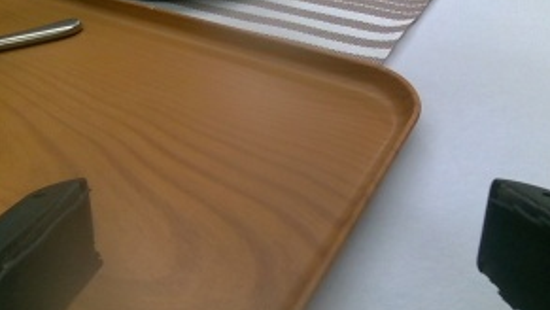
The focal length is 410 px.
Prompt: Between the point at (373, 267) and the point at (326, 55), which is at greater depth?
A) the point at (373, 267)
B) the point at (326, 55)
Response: B

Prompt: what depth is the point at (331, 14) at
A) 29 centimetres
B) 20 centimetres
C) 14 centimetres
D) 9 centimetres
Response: A

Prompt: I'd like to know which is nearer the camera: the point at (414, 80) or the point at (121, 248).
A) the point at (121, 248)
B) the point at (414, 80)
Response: A

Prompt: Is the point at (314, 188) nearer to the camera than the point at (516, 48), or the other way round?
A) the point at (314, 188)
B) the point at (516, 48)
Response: A

